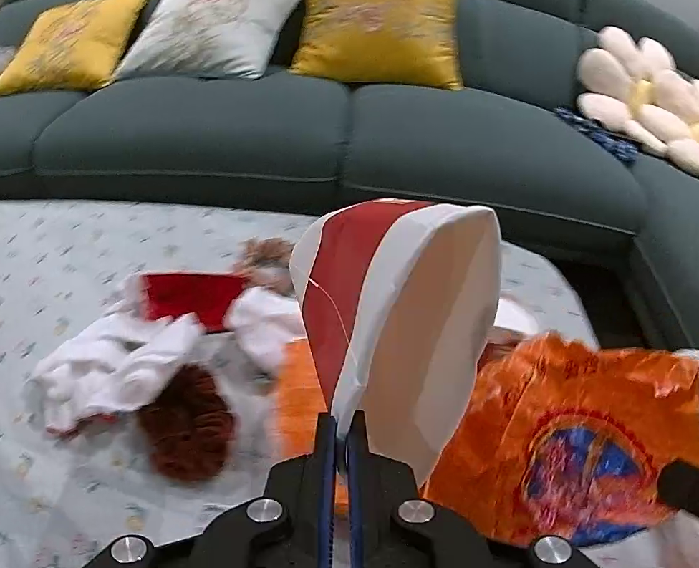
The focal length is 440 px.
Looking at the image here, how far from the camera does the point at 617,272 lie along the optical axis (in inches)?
37.48

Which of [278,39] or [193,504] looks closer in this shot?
[193,504]

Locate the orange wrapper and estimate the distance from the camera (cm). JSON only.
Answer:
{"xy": [562, 440], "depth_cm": 14.7}

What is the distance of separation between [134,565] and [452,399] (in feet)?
0.372

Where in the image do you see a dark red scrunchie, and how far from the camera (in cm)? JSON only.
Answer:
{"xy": [189, 424], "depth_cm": 25.6}

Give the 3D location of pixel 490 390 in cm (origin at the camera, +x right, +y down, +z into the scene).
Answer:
(5.4, 4.0, 15.7)

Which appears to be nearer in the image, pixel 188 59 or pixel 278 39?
pixel 188 59

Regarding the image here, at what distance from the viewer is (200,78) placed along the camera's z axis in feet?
3.123

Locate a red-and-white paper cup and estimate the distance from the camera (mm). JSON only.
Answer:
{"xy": [397, 339], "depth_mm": 129}

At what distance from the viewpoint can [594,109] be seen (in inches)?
43.45

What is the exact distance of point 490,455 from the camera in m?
0.146

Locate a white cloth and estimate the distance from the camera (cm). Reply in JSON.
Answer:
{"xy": [111, 372], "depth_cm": 28.0}

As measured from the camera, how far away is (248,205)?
85.5cm

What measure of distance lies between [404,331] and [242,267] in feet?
0.927

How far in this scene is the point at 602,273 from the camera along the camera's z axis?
1.149 metres

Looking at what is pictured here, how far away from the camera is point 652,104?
1079 millimetres

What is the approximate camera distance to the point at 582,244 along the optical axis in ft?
2.922

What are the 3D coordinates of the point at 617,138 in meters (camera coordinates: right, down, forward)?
(0.758, -0.422, 1.035)

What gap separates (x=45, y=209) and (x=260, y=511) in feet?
1.784

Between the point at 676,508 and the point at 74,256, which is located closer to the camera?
the point at 676,508

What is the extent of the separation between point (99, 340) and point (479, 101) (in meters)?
0.999
